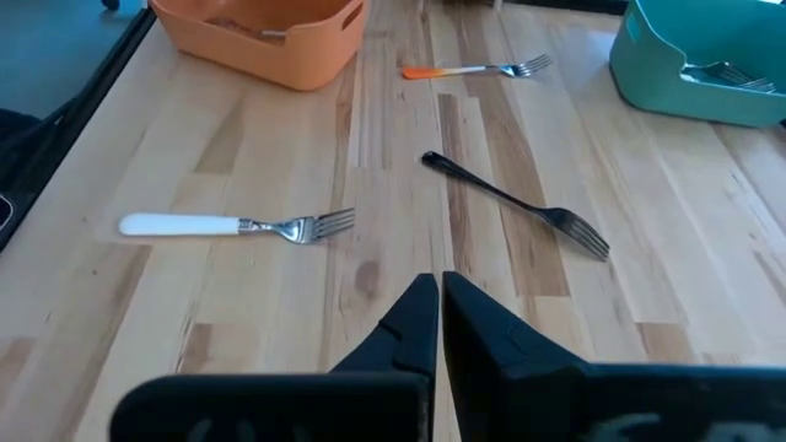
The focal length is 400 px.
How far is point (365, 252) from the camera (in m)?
0.303
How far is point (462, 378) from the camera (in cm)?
7.9
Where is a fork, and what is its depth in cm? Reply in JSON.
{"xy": [307, 228], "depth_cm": 30.7}
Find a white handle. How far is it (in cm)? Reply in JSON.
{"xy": [140, 225], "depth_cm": 28.9}
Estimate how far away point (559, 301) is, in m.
0.297
